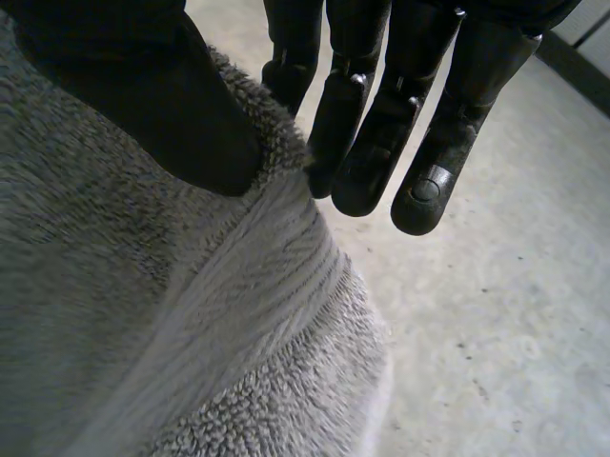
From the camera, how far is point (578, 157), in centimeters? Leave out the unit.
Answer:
97.6
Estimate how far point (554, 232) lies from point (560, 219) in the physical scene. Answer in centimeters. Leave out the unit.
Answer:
5.2
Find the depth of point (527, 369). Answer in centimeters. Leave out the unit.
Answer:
63.9
